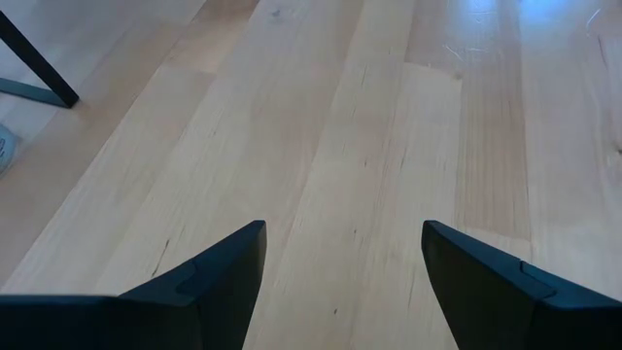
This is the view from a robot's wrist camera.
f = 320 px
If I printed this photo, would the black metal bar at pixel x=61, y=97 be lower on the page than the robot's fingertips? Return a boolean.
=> false
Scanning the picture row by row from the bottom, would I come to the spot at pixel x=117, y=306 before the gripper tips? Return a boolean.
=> true
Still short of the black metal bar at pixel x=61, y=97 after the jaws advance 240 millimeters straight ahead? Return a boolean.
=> false
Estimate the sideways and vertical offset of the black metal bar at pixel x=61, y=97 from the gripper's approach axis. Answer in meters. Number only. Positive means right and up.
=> [-0.185, 0.034]
